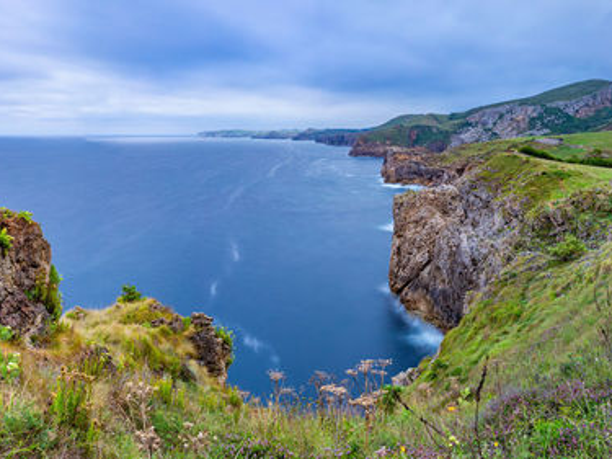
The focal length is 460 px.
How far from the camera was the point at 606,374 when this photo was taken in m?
7.35

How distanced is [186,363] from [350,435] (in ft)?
27.1

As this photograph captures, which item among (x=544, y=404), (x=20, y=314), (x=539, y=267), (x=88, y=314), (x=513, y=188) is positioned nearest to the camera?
(x=544, y=404)

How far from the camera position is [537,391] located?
7.13 metres

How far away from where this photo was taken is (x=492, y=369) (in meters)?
12.5

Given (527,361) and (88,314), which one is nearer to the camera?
(527,361)

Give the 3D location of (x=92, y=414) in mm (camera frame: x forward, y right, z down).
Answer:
(4694, -2326, 1981)

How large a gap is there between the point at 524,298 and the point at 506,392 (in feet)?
45.0

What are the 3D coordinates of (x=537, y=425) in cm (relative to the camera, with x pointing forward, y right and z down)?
(546, 245, 213)

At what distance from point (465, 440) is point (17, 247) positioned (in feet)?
36.2

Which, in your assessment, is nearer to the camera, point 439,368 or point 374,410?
point 374,410

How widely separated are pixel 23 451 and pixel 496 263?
31.1 meters

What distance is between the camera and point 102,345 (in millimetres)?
9669

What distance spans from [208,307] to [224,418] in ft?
127

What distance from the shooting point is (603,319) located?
1227 centimetres

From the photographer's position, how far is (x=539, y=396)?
696 cm

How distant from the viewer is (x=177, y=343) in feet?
48.1

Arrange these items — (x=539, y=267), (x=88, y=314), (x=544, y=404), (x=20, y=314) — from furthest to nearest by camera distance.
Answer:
1. (x=539, y=267)
2. (x=88, y=314)
3. (x=20, y=314)
4. (x=544, y=404)

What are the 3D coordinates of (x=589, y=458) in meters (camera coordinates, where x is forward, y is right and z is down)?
(4.31, 2.34, 1.94)

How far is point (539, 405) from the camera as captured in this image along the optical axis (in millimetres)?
6429

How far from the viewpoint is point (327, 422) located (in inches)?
241

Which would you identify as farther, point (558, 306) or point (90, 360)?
point (558, 306)

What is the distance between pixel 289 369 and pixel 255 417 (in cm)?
3044
